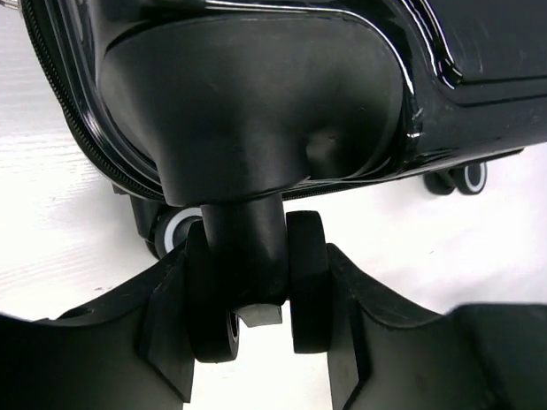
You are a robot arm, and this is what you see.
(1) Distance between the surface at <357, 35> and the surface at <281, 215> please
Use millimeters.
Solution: 51 millimeters
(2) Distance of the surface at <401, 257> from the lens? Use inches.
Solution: 16.6 inches
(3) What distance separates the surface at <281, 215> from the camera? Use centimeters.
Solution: 10.1 centimeters
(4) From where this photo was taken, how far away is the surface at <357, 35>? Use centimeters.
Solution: 8.5 centimeters
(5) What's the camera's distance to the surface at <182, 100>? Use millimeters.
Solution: 80 millimeters
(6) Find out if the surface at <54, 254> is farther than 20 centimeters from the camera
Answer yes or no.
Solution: yes
